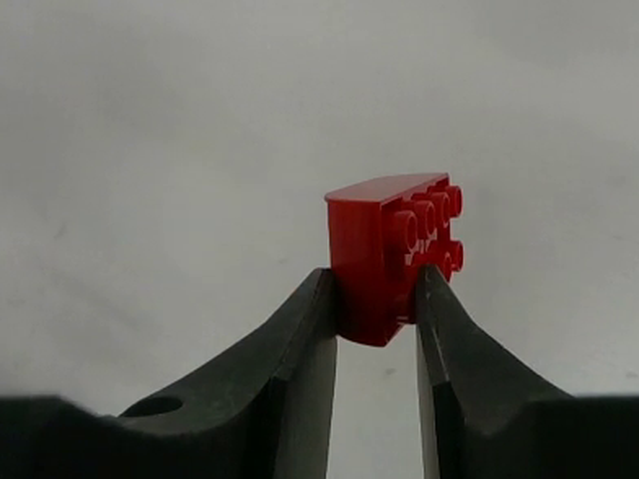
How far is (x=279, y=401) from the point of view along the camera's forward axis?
8.8 centimetres

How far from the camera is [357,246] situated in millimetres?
137

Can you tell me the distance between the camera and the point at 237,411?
0.242 feet

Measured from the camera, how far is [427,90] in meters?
0.315

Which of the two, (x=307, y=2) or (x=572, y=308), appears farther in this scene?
(x=307, y=2)

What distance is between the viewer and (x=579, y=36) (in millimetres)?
274

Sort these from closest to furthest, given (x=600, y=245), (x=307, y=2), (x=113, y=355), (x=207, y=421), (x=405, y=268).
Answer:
(x=207, y=421) → (x=405, y=268) → (x=600, y=245) → (x=307, y=2) → (x=113, y=355)

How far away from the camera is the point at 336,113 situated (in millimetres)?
343

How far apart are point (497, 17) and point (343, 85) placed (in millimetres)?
89

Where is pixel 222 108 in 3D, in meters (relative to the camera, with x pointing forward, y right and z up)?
(0.380, -0.055, 0.076)

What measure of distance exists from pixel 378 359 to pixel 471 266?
7.8cm

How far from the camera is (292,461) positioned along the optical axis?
98 millimetres

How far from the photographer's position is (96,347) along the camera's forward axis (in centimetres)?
46.9

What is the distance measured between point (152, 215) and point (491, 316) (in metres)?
0.223

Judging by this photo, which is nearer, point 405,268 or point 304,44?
point 405,268

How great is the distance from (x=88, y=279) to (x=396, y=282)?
36.5 centimetres

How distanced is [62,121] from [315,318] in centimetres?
38.0

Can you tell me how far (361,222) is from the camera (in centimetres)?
13.6

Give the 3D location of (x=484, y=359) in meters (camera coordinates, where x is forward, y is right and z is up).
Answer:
(0.090, 0.023, -0.017)

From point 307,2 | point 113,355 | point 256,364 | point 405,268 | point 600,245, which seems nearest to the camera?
point 256,364

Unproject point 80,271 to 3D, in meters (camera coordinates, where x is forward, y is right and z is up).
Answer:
(0.464, -0.161, -0.021)

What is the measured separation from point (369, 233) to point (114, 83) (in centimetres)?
32.9

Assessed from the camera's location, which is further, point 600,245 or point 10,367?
point 10,367
